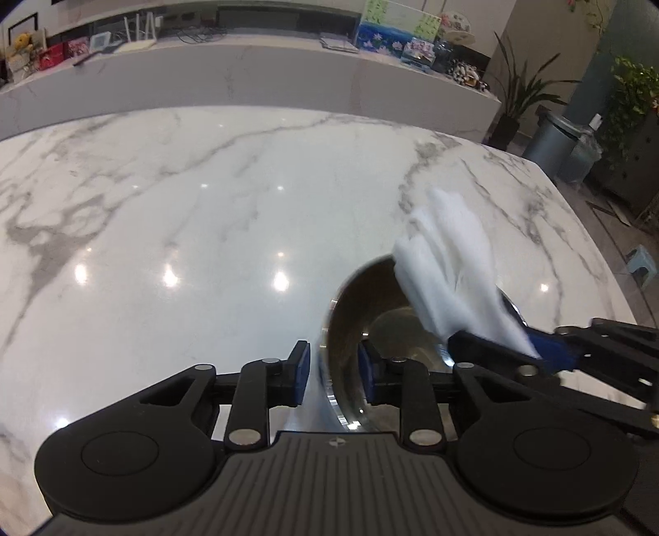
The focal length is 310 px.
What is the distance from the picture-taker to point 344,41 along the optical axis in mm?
1172

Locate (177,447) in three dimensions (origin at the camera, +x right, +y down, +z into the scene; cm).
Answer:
(-3.4, 3.7, 5.2)

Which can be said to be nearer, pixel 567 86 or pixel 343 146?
pixel 343 146

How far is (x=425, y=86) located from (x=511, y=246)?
1.207m

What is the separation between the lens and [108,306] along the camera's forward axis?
0.595 ft

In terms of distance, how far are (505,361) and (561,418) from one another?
66mm

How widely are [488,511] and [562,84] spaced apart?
2.322m

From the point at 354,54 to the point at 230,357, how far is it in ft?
4.454

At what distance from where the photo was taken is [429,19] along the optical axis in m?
1.066

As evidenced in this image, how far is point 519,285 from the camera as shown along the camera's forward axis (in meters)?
0.286

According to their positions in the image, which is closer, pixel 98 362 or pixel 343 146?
pixel 98 362

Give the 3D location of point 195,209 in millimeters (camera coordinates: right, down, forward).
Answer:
(-126, -59, 253)

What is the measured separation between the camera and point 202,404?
7.7 centimetres

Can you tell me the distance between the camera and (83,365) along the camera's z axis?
0.151m

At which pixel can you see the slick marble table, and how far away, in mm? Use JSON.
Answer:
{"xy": [185, 215], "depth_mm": 247}

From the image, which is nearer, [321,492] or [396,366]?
[321,492]

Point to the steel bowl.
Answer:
[371,313]

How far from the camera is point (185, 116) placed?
1.141ft

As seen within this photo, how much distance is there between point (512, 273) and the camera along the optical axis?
0.294m
